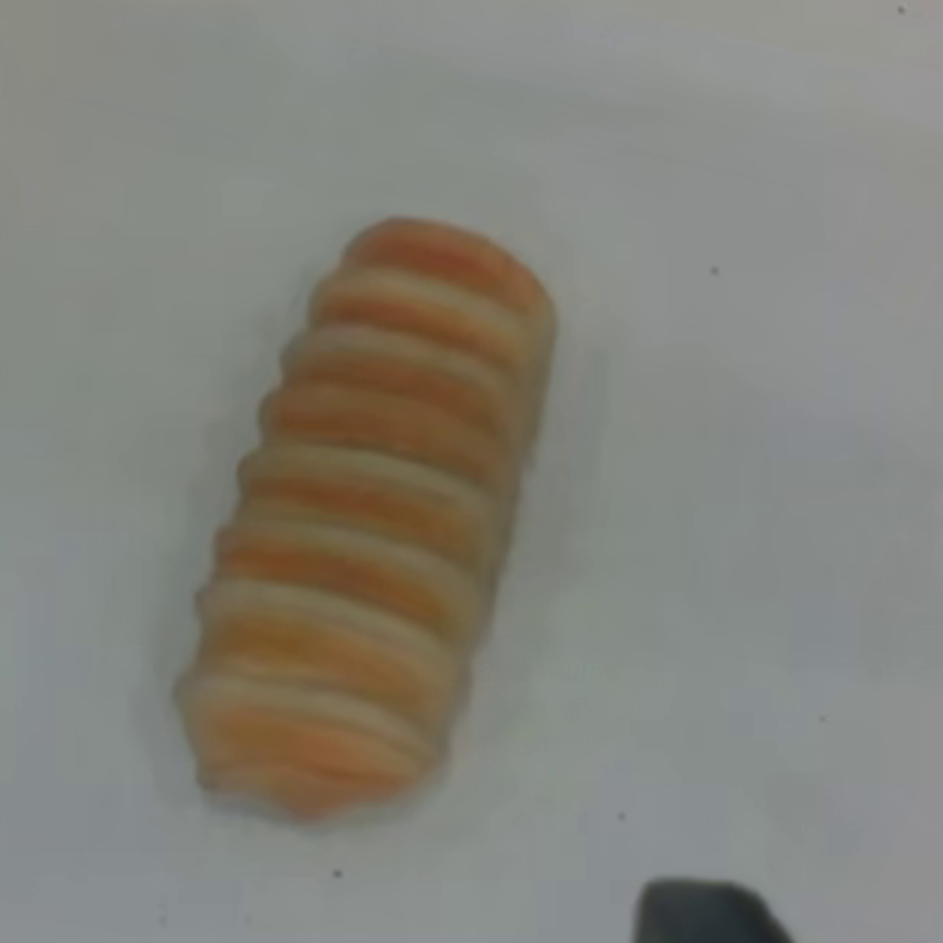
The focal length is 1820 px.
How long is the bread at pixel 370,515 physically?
5.6 inches

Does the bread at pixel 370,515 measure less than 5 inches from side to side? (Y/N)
Y

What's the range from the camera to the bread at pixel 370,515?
15.7 inches

